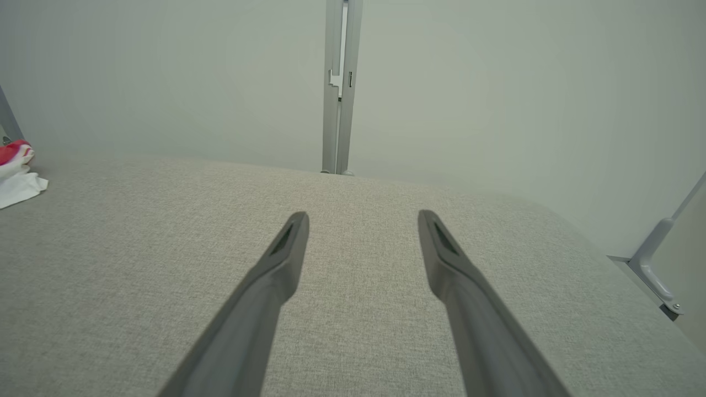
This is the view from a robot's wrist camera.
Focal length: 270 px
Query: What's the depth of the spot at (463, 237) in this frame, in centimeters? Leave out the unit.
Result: 33.8
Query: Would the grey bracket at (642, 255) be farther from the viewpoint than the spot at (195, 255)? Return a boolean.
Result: true
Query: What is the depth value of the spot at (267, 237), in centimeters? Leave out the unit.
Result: 29.4
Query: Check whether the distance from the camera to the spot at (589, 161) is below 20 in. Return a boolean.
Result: false
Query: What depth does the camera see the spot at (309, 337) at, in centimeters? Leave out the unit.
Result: 20.6
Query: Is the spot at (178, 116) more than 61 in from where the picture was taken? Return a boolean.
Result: false
